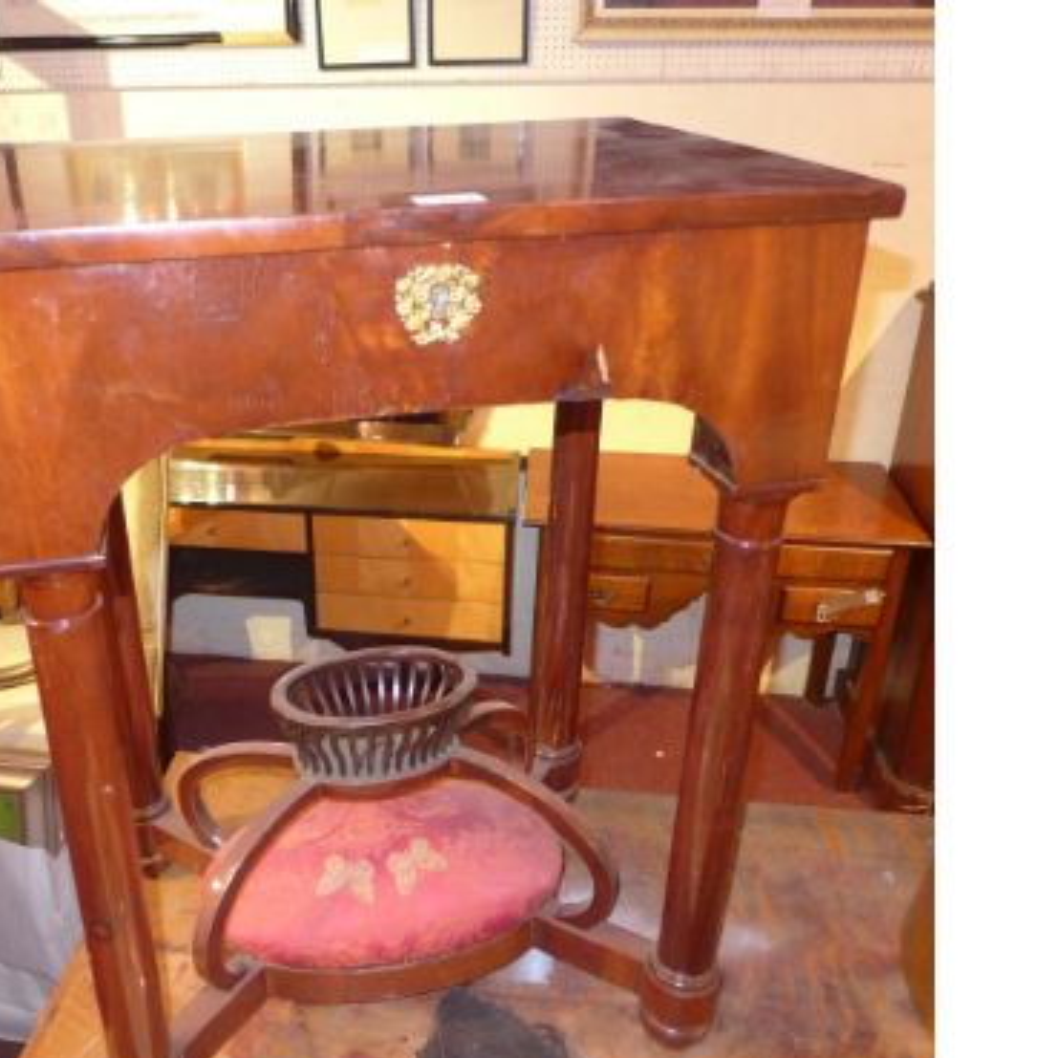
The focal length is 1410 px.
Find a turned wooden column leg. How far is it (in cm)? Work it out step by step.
Position in the image: (715, 772)
Edges: (675, 1042), (755, 503)
Apparent size = sqrt((755 - 675)**2 + (1042 - 503)**2) = 545 px
Real size ~ 41.6 cm
Depth = focal length * real size / apparent size = 1410 * 41.6 / 545 = 107.6 cm
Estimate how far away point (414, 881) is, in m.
1.146
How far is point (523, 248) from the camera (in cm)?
87.7
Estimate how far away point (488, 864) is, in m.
1.170
